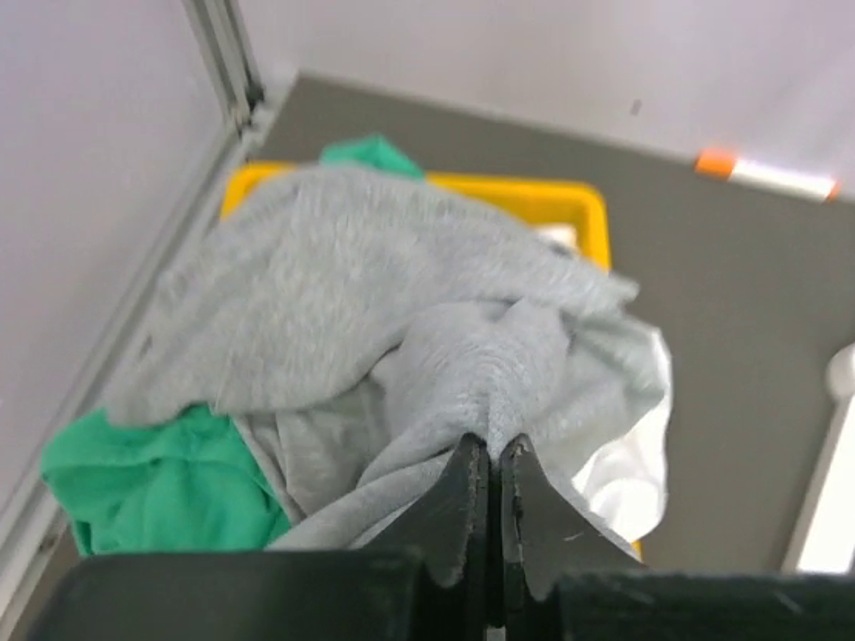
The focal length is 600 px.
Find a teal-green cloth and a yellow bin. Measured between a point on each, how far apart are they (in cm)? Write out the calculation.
Teal-green cloth: at (154, 479), depth ≈ 24.5 cm
Yellow bin: at (566, 205), depth ≈ 41.2 cm
Offset in the image plane ≈ 24.6 cm
Depth offset = 41.2 - 24.5 = 16.7 cm
Straight-line distance = √(offset in the image plane² + depth offset²) = √(24.6² + 16.7²) = 29.7 cm
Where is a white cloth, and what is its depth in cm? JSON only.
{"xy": [638, 447], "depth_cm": 33.7}
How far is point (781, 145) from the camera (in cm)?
49.7
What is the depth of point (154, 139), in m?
0.45
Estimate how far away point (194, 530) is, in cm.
24.6
